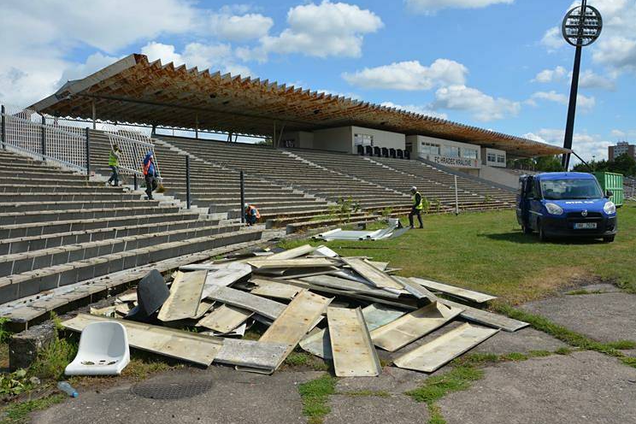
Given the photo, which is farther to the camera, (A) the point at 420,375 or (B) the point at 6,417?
(A) the point at 420,375

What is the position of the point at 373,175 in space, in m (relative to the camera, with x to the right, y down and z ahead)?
(3.84, -2.53, 33.19)

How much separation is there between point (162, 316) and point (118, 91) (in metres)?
22.7

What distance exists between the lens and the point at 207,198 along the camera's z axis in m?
15.8

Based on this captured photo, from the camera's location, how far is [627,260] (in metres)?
9.29

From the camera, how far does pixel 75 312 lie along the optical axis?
18.4 ft

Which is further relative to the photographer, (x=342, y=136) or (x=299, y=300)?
(x=342, y=136)

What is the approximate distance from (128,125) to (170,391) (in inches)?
1320

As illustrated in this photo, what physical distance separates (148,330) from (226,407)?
1738 mm

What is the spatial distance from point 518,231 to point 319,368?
42.5 ft

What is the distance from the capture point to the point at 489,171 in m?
56.4

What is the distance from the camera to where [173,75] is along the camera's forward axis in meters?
23.4

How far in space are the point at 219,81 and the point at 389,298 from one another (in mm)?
21824

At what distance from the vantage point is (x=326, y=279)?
6699 mm

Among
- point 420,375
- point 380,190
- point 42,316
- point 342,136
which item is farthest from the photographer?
point 342,136

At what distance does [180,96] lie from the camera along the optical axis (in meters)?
27.3

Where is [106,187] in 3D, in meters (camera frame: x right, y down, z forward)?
(-5.40, -0.62, 12.08)

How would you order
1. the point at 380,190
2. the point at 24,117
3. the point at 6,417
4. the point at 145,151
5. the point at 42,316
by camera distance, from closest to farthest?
the point at 6,417, the point at 42,316, the point at 24,117, the point at 145,151, the point at 380,190

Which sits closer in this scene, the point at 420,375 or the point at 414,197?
the point at 420,375

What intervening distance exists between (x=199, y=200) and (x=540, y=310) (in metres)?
10.7

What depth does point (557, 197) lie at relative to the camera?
12791 millimetres

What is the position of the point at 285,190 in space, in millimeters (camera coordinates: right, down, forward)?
(-1480, -1008, 21954)

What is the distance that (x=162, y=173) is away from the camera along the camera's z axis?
18.0m
